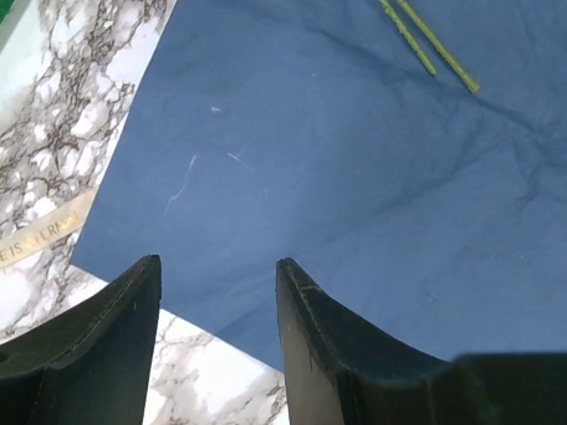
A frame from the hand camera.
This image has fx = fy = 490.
Question: What forward distance along the tool axis separates the fingertips from the cream ribbon? In metres, please.
Answer: Approximately 0.187 metres.

Question: quick check: the cream ribbon left or right of the tool tip
Answer: Going by the photo, left.

